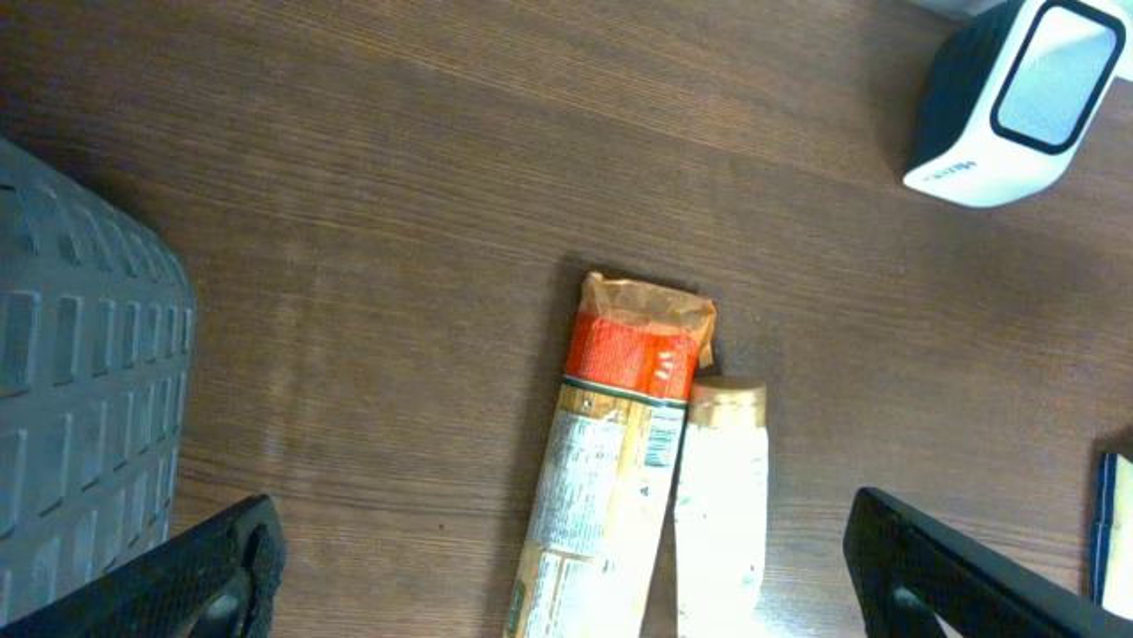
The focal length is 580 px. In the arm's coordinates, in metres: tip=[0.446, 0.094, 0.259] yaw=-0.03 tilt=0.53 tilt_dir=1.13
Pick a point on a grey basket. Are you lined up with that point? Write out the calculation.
Grey basket: pixel (96, 291)
Going straight down, the gripper lands at: (466, 383)
Offset right in the picture: about -0.129 m
Offset up in the picture: about 0.044 m
Picture right, in the arm's axes = (cos(yaw), sin(yaw)) = (cos(-0.03), sin(-0.03)) = (1.000, -0.030)
Picture up, in the arm's axes = (-sin(yaw), cos(yaw)) = (0.030, 1.000)
Move = offset right * picture right + offset up * picture up = -0.129 * (1.000, -0.030) + 0.044 * (0.030, 1.000) = (-0.128, 0.048) m
Target = tip + move = (0.446, 0.094) + (-0.128, 0.048) = (0.318, 0.142) m
Distance to move = sqrt((-0.128)^2 + 0.048^2) = 0.137 m
Lined up (within 0.02 m)? 0.137 >= 0.02, so no
